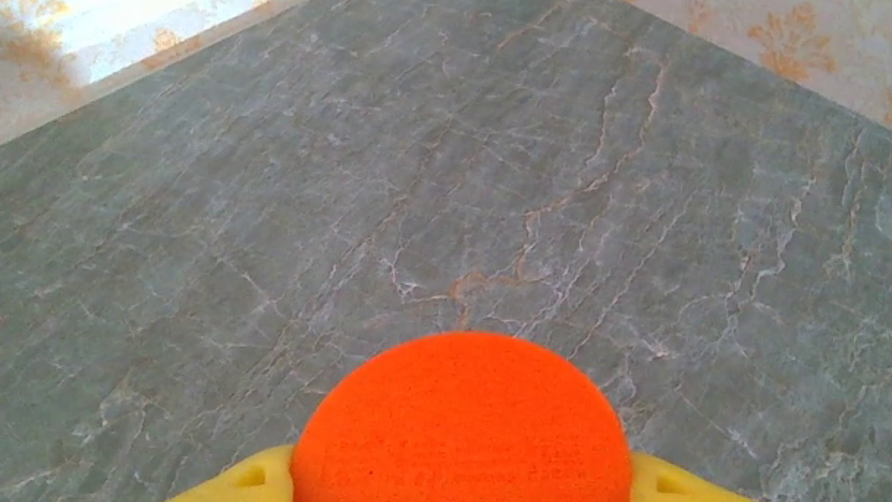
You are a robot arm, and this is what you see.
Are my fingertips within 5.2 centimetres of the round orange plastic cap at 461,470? yes
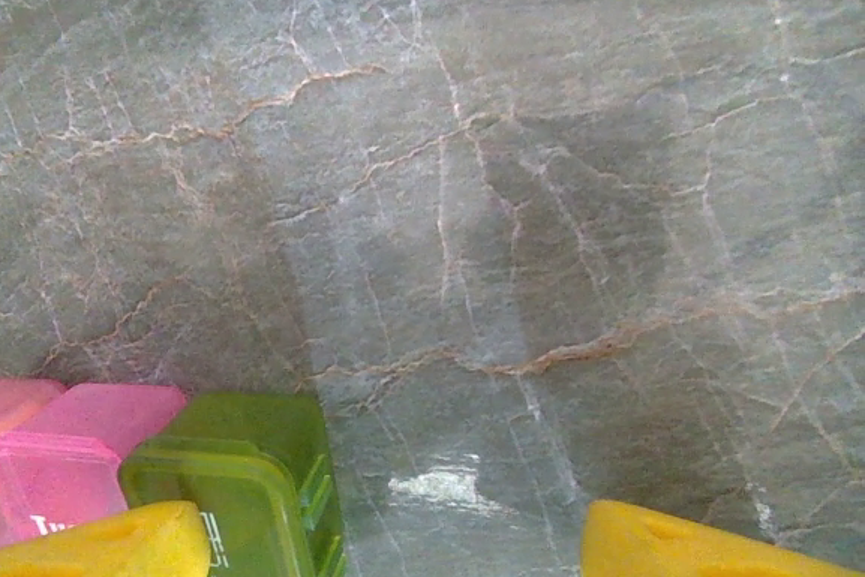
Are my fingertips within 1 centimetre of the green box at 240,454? no
